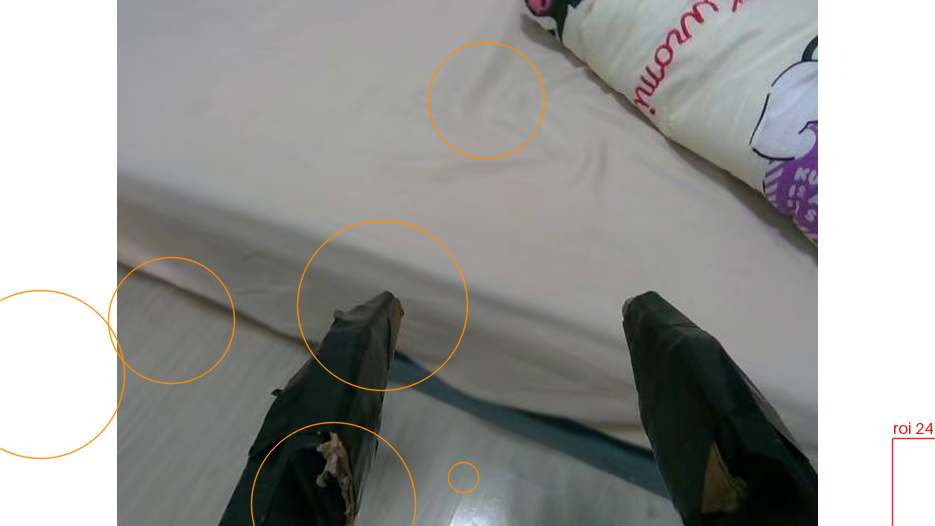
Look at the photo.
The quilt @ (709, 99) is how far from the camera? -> About 0.381 m from the camera.
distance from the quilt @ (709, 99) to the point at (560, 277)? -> I'd say 0.203 m.
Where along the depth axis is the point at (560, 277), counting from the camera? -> Around 0.371 m.
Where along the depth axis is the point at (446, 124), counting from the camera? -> 0.484 m, roughly.
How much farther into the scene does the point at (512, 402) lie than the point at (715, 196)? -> Roughly 0.103 m.
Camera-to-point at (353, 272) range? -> Estimated at 0.452 m.
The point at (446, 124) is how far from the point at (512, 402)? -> Around 0.316 m.
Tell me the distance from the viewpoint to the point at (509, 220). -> The point at (509, 220) sits about 0.407 m away.
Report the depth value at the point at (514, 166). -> Its depth is about 0.440 m.
